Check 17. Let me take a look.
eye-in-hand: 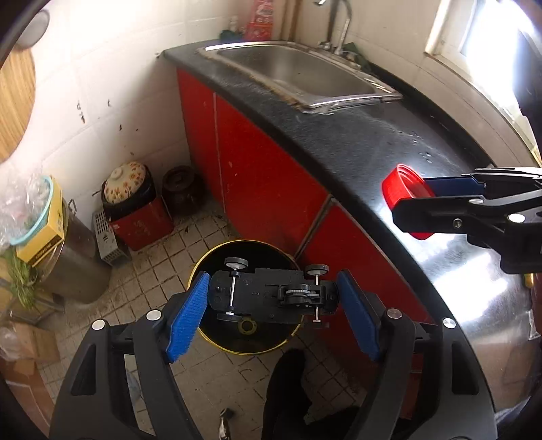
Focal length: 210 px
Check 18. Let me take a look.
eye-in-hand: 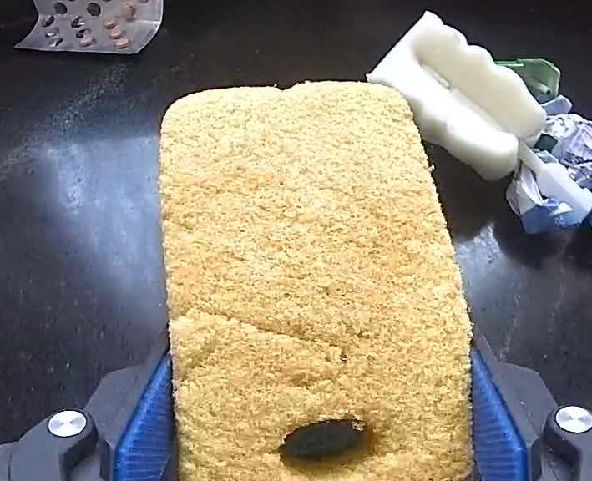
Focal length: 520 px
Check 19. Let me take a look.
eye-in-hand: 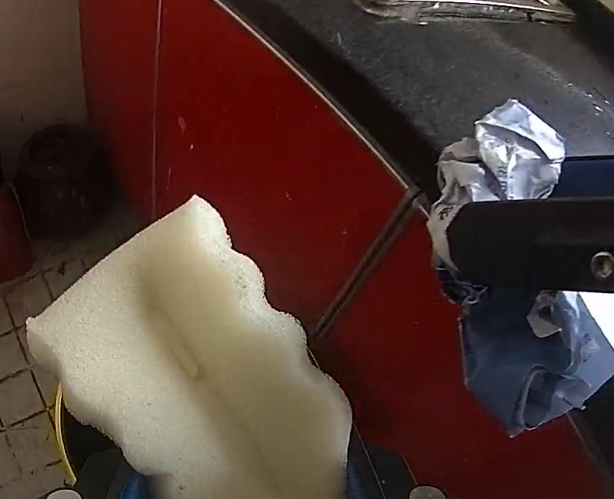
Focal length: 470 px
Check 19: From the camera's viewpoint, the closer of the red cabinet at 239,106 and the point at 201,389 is the point at 201,389.
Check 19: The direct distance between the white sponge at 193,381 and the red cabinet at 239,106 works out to 388 mm.
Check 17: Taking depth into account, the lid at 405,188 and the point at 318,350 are 902 mm apart.
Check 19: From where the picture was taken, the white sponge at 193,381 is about 90 mm away.
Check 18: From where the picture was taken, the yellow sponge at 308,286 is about 105 mm away.
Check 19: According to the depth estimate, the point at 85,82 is 930 mm from the camera.
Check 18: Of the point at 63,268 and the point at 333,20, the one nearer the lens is the point at 63,268.
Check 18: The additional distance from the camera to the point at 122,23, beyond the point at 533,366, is 121 mm.
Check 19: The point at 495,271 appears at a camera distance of 94 mm.
